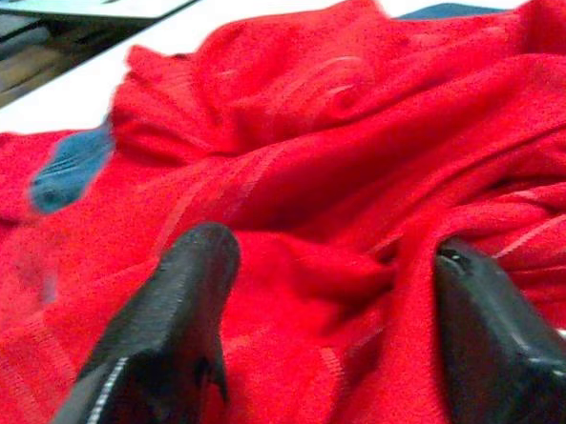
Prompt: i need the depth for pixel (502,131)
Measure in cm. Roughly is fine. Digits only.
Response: 11

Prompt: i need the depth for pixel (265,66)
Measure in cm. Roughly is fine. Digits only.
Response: 16

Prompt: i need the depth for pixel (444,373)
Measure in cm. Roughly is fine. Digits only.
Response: 7

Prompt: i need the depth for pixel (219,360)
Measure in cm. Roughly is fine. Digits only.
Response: 8

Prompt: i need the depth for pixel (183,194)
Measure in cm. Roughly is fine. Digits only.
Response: 13

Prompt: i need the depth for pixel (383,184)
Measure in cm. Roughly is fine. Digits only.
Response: 12

